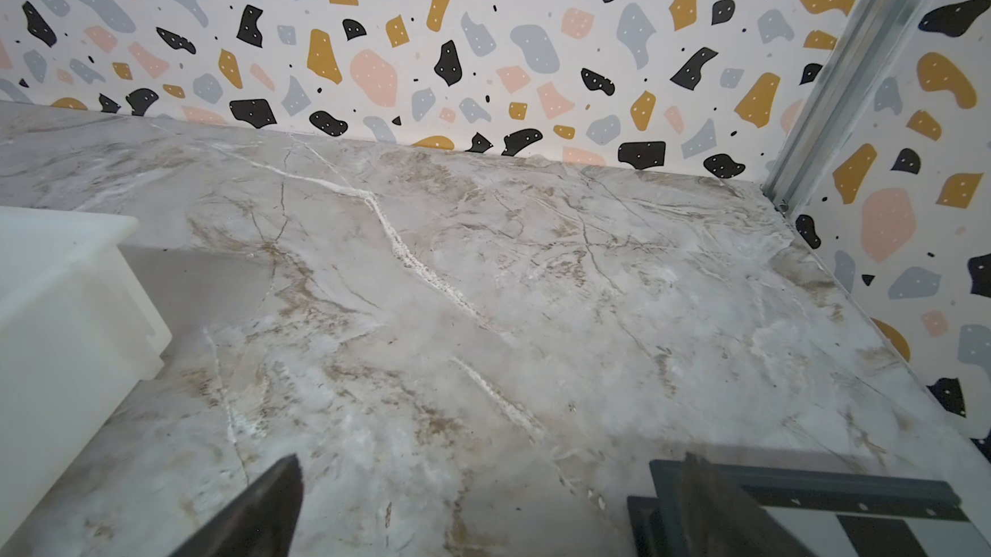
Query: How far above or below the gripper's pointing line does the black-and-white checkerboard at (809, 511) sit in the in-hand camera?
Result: 2.4 in down.
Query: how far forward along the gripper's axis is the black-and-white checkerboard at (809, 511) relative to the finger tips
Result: About 1.1 in.
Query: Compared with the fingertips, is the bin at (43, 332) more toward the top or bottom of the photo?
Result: Top.
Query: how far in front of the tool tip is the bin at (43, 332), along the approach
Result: About 2.7 in.
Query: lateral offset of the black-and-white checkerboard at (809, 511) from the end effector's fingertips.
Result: 4.9 in right.
